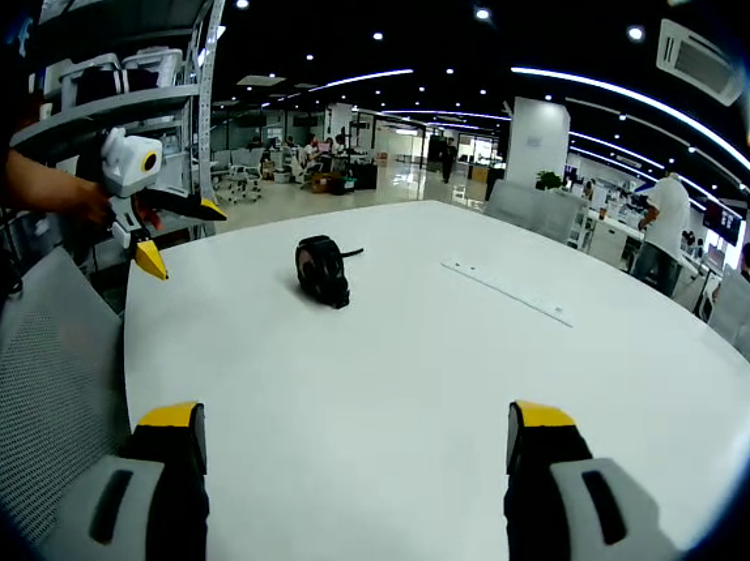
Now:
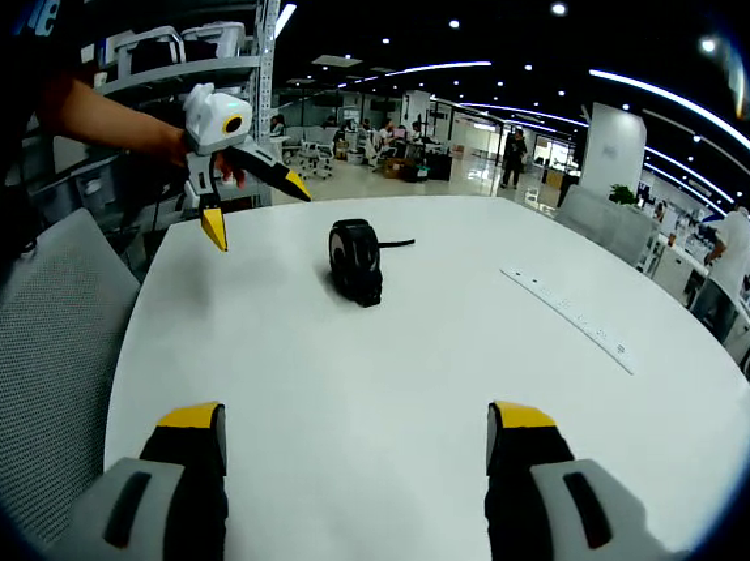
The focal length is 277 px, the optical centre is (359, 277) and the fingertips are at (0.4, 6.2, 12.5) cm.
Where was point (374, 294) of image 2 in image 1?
[344, 298]
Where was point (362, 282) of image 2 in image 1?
[332, 289]
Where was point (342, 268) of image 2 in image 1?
[313, 279]
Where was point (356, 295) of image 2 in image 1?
[328, 301]
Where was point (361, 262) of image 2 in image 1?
[330, 272]
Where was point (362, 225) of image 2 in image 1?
[325, 240]
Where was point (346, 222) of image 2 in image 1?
[311, 239]
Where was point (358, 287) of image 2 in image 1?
[329, 294]
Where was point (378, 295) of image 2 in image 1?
[347, 299]
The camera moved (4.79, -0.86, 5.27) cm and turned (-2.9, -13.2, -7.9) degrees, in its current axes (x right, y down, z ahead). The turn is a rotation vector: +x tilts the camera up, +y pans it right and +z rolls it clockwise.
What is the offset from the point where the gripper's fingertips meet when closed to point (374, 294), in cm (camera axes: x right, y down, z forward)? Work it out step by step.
In image 1: (344, 298)
Lens distortion: small
Corrected for the turn = (344, 298) rotated by (2.9, 13.2, 7.9) degrees = (406, 286)
Parallax in x = 406 - 374 = 32 px
Pixels from centre = 406 - 359 = 47 px
Depth = (focal length · move right - pixels from centre · move ahead) / parallax = (277 · 4.79 - 47 · 5.27) / 32 = (1326.83 - 247.69) / 32 = 1079.14 / 32 = 33.7 cm
Right of the camera = (x - centre x) · depth / focal length = (374 - 359) · 33.7 / 277 = 1.8 cm
Down from the camera = (y - centre y) · depth / focal length = (294 - 277) · 33.7 / 277 = 2.1 cm
Offset = (right, down, depth) - fingertips = (1.8, 2.1, 33.7) - (0.4, 6.2, 12.5) = (1.4, -4.1, 21.2) cm
Between the fingers? no
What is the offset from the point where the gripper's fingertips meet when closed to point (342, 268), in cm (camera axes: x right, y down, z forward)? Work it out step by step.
In image 1: (313, 279)
Lens distortion: small
Corrected for the turn = (313, 279) rotated by (2.9, 13.2, 7.9) degrees = (378, 263)
Parallax in x = 378 - 342 = 36 px
Pixels from centre = 378 - 359 = 19 px
Depth = (focal length · move right - pixels from centre · move ahead) / parallax = (277 · 4.79 - 19 · 5.27) / 36 = (1326.83 - 100.13) / 36 = 1226.7 / 36 = 34.1 cm
Right of the camera = (x - centre x) · depth / focal length = (342 - 359) · 34.1 / 277 = -2.1 cm
Down from the camera = (y - centre y) · depth / focal length = (268 - 277) · 34.1 / 277 = -1.1 cm
Offset = (right, down, depth) - fingertips = (-2.1, -1.1, 34.1) - (0.4, 6.2, 12.5) = (-2.5, -7.3, 21.6) cm
Between the fingers? no
